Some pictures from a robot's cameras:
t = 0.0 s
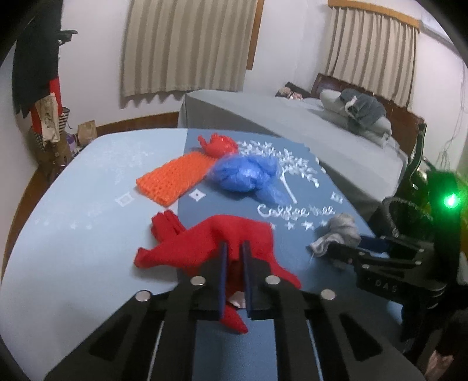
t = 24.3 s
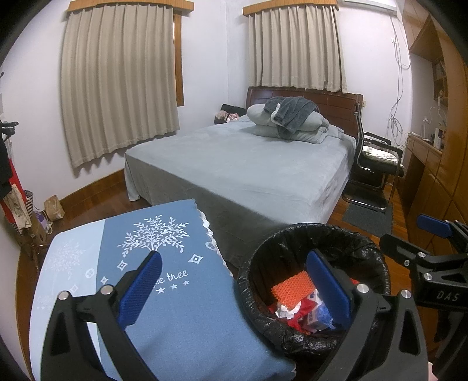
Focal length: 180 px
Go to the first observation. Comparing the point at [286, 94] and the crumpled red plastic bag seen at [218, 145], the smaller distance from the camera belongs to the crumpled red plastic bag seen at [218, 145].
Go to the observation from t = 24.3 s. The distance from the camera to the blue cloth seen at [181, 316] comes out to 10 inches.
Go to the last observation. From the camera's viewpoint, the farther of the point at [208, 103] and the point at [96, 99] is the point at [208, 103].
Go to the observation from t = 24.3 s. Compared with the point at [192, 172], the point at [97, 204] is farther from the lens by 26 inches.
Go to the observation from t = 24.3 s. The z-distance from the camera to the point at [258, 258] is 15 inches.
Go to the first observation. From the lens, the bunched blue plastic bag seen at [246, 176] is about 9 inches away.
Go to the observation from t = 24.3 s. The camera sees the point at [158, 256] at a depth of 4 inches.
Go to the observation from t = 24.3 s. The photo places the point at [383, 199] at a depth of 55 inches.
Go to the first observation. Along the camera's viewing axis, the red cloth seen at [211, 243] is 5 inches out.
